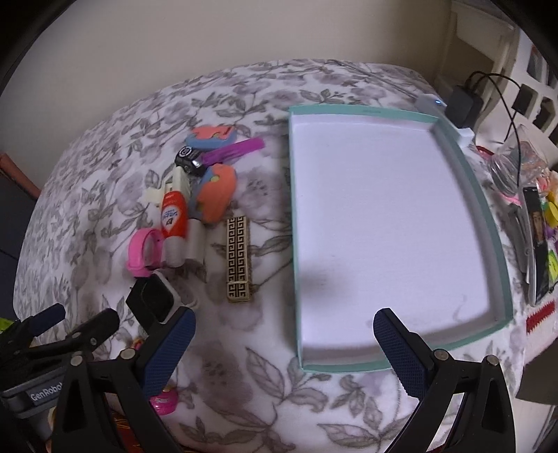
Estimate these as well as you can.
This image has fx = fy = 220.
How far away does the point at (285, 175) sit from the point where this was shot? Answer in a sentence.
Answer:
The image puts the point at (285, 175) at a depth of 23.6 centimetres.
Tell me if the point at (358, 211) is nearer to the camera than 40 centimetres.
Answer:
Yes.
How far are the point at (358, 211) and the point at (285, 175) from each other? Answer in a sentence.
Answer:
The Euclidean distance from the point at (358, 211) to the point at (285, 175) measures 9.2 centimetres.
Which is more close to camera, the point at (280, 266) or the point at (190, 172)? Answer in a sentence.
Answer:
Checking the point at (280, 266) against the point at (190, 172), the one with less depth is the point at (280, 266).
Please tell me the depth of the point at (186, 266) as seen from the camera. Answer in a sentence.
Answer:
The distance from the camera to the point at (186, 266) is 20.8 centimetres.
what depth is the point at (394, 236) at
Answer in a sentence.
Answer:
From where the picture was taken, the point at (394, 236) is about 19.2 centimetres away.
